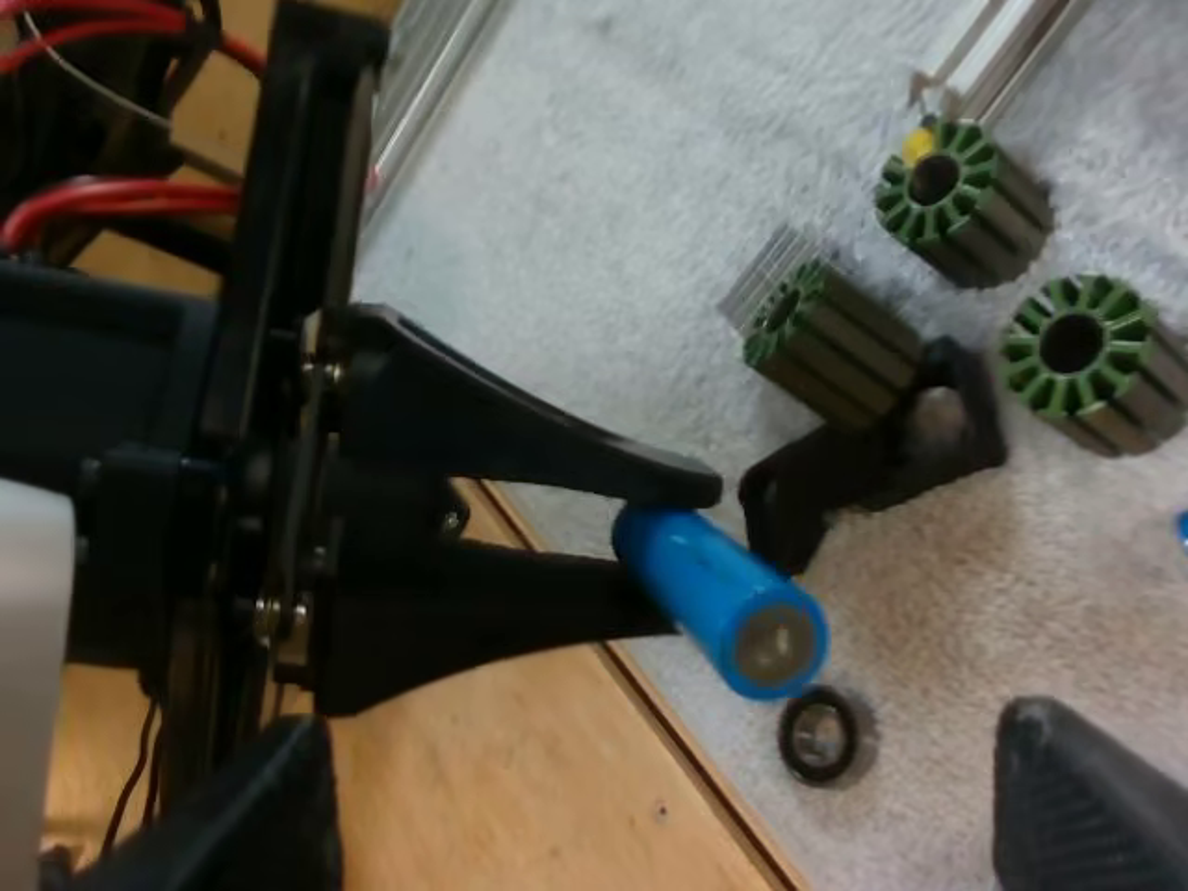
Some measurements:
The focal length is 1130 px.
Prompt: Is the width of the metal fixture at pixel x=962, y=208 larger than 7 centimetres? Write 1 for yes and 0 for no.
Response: 0

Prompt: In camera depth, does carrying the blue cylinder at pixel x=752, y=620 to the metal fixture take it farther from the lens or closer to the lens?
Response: farther

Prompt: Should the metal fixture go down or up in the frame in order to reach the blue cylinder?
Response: down

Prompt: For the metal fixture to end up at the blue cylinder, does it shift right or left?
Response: left

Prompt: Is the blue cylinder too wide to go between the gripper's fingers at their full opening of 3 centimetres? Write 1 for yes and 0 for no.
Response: 0

